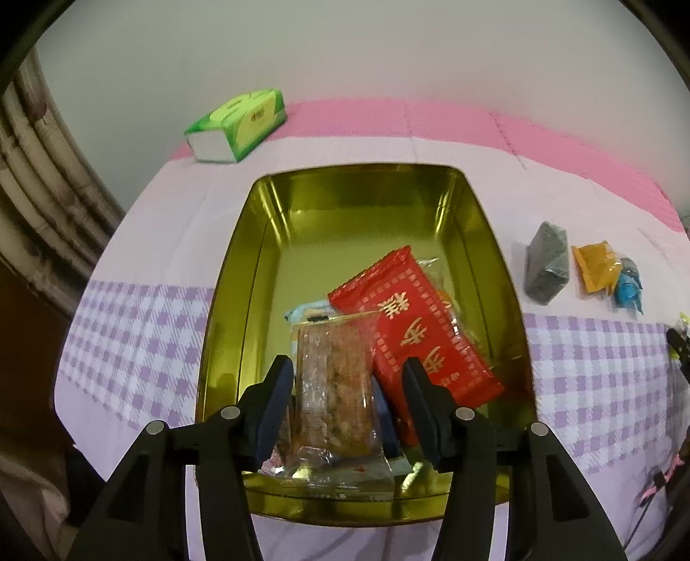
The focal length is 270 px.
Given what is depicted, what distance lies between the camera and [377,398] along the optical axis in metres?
0.143

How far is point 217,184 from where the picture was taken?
305mm

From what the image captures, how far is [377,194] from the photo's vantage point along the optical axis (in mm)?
235

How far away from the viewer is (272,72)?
1.174 ft

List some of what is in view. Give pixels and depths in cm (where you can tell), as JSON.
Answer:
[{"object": "green tissue pack", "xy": [239, 125], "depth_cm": 29.8}, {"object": "gold tin", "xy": [242, 259], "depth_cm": 19.1}, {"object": "clear-wrapped brown snack bar", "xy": [334, 389]}, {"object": "red packet", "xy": [414, 328], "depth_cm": 15.3}]

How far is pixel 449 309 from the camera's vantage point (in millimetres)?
156

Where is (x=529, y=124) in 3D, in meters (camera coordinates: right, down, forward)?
(0.364, -0.330, 0.353)

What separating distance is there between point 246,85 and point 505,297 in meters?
0.557

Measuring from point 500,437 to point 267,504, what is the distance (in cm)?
15.1

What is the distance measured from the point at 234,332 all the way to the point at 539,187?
379 mm

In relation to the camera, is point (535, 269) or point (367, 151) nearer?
point (535, 269)

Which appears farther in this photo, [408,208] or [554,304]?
[408,208]

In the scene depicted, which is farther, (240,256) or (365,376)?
(240,256)

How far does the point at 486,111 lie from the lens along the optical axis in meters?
0.367

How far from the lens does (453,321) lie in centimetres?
15.1

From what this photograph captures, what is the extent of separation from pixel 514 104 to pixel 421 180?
372 millimetres

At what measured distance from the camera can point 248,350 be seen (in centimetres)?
18.4

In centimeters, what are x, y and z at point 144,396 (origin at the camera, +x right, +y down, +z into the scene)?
(-18.1, 9.5, 17.5)
